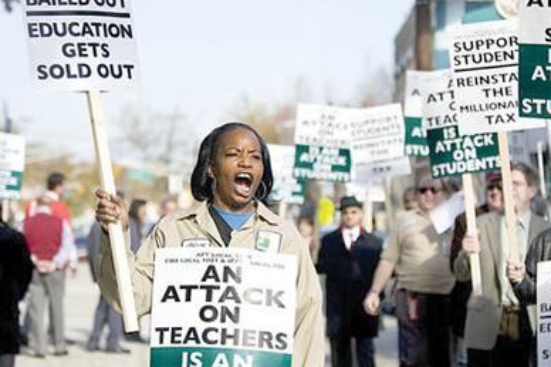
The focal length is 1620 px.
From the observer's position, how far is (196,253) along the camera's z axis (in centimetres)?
660

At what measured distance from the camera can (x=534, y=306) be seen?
10.5 metres

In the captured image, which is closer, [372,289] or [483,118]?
[483,118]

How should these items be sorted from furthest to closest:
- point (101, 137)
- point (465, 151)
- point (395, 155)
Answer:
1. point (395, 155)
2. point (465, 151)
3. point (101, 137)

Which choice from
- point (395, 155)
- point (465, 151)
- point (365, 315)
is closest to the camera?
point (465, 151)

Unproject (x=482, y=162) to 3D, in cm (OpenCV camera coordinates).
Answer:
(161, -16, 1265)

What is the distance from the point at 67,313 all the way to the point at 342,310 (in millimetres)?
16530

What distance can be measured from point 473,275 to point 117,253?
5034mm

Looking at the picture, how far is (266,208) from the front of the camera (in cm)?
709

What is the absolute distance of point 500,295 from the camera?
1130 centimetres

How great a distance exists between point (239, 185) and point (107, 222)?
1.88 feet

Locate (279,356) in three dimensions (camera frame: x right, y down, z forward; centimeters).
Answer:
(1, 70, 658)

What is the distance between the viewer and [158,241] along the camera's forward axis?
270 inches

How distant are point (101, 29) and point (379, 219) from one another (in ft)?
156

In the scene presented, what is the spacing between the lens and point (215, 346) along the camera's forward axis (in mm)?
6554

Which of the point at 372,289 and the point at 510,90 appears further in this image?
the point at 372,289

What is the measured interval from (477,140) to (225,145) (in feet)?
20.3

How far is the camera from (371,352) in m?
16.3

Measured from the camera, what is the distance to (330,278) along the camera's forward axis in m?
17.1

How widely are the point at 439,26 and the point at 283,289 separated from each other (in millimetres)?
39997

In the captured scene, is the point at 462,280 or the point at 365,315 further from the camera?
the point at 365,315

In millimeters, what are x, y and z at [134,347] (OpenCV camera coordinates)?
(-2052, 2382, 23545)

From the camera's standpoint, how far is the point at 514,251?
1010 centimetres
